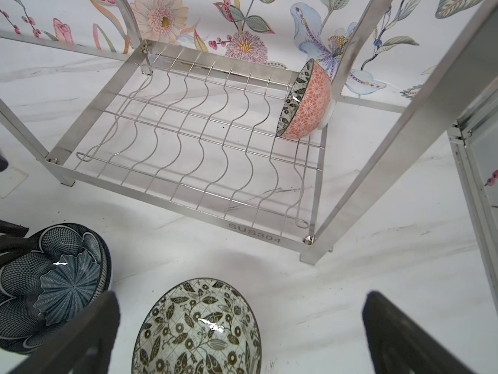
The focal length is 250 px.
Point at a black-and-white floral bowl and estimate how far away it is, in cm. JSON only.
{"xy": [196, 341], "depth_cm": 26.9}
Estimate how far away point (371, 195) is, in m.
0.189
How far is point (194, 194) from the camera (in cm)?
38.6
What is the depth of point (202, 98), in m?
0.493
